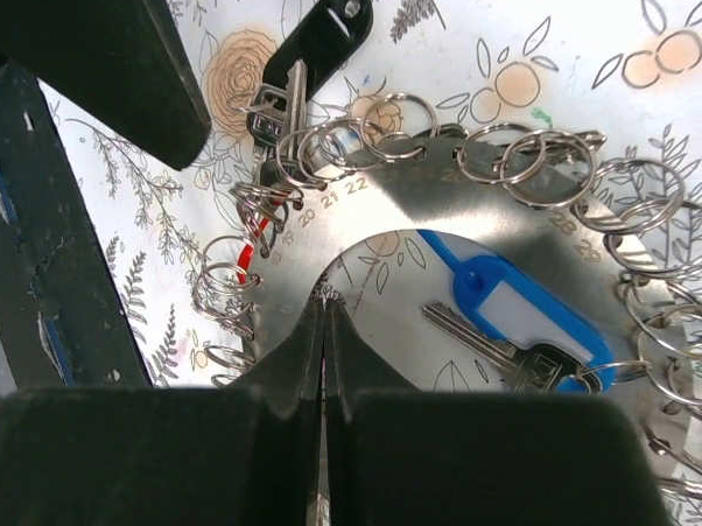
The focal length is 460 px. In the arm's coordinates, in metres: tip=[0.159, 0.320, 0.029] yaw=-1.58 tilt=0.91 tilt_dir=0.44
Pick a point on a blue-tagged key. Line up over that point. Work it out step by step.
Blue-tagged key: at (498, 299)
Spot straight below the gripper: (346, 302)
Error right in the picture ~ 0.052 m
Error up in the picture ~ 0.006 m
Picture right, in the arm's axes = (cos(yaw), sin(yaw)) = (cos(-1.58), sin(-1.58)) = (-0.009, -1.000)
Picture up, in the arm's axes = (-sin(yaw), cos(yaw)) = (1.000, -0.009)
Move = error right * picture right + error up * picture up = 0.052 * (-0.009, -1.000) + 0.006 * (1.000, -0.009) = (0.006, -0.052) m
Target = tip + move = (0.159, 0.320) + (0.006, -0.052) = (0.165, 0.268) m
Distance to move = sqrt(0.006**2 + (-0.052)**2) = 0.052 m
Already lined up (within 0.02 m)? 0.052 >= 0.02, so no
